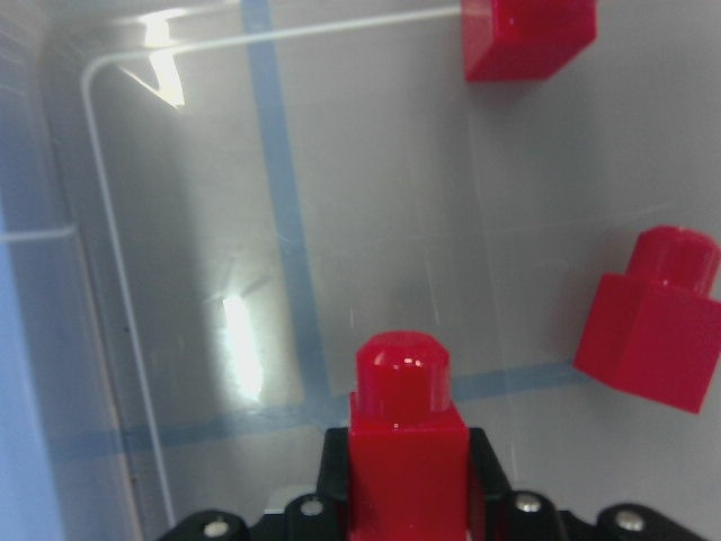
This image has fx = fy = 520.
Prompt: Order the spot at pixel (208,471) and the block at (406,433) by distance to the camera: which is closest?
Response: The block at (406,433) is nearer the lens.

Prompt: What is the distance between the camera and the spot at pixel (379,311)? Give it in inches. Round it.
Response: Depth: 8 in.

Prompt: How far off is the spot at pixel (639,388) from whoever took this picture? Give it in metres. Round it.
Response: Somewhere near 0.17 m.

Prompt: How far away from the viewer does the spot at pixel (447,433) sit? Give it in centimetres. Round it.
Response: It's roughly 13 cm from the lens.

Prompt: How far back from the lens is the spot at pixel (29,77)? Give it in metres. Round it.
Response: The depth is 0.18 m.

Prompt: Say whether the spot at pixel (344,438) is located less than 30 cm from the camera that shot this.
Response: yes

